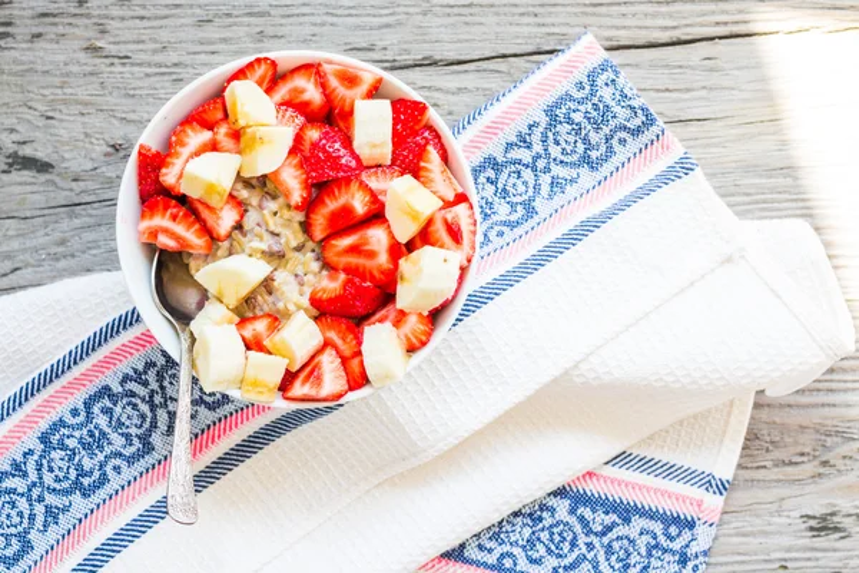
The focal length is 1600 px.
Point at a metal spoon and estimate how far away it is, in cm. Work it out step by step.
Position in the image: (181, 313)
Endpoints: (172, 252), (186, 522)
Apparent size = √((186 − 172)² + (522 − 252)²) = 270 px
Actual size ≈ 12.3 cm
Depth = focal length × actual size ÷ apparent size = 1600 × 12.3 ÷ 270 = 72.9 cm
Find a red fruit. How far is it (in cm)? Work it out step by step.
Position in the image: (365, 252)
Endpoints: (322, 247), (404, 255)
Apparent size = √((404 − 322)² + (255 − 247)²) = 82 px
Actual size ≈ 3.6 cm
Depth = focal length × actual size ÷ apparent size = 1600 × 3.6 ÷ 82 = 70.2 cm
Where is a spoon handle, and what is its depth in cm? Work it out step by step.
Position in the image: (182, 444)
Endpoints: (181, 522), (185, 327)
Apparent size = √((185 − 181)² + (522 − 327)²) = 195 px
Actual size ≈ 9.1 cm
Depth = focal length × actual size ÷ apparent size = 1600 × 9.1 ÷ 195 = 74.7 cm
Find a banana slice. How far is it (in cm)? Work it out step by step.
Position in the image: (232, 278)
Endpoints: (201, 284), (271, 270)
Apparent size = √((271 − 201)² + (284 − 270)²) = 71 px
Actual size ≈ 3.1 cm
Depth = focal length × actual size ÷ apparent size = 1600 × 3.1 ÷ 71 = 69.9 cm
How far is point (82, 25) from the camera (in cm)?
83.7
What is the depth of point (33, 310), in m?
0.816
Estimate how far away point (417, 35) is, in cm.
84.7
